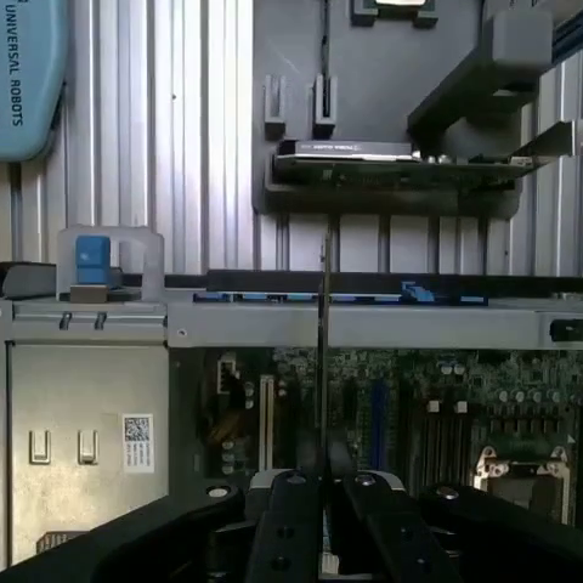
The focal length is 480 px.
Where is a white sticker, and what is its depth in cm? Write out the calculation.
Position in the image: (136, 425)
Edge pixels: (138, 414), (138, 473)
Span in pixels = 473 − 414 = 59 px
True span ≈ 2.5 cm
Depth = focal length × true span ÷ span in pixels = 480 × 2.5 ÷ 59 = 20.3 cm
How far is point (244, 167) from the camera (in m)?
0.361
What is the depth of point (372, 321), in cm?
19.9
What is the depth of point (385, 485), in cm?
10.7
